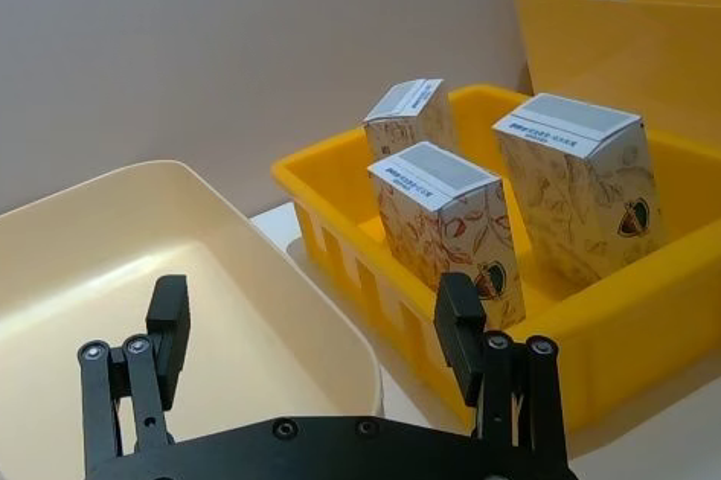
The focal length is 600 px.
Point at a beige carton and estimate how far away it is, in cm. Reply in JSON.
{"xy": [576, 156], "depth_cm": 26.2}
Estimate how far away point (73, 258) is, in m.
0.46
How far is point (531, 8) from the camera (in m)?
0.49
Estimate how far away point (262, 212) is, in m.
0.52
